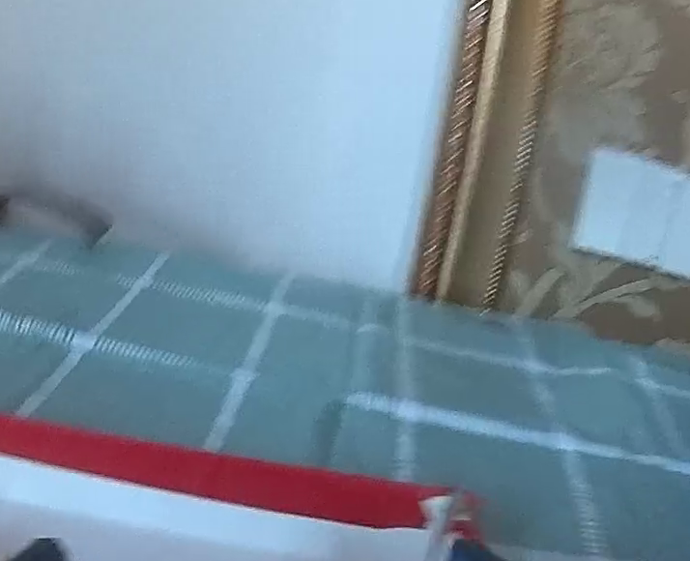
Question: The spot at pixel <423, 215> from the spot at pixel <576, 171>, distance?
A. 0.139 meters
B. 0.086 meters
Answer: A

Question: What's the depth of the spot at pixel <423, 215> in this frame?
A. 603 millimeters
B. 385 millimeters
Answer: A

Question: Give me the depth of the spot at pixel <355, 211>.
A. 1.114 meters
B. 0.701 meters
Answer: B

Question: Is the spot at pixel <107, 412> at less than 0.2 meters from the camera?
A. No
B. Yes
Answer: A

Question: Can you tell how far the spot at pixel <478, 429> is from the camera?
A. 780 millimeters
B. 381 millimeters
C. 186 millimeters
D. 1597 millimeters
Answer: B

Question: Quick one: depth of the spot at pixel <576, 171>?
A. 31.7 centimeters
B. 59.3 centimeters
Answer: B

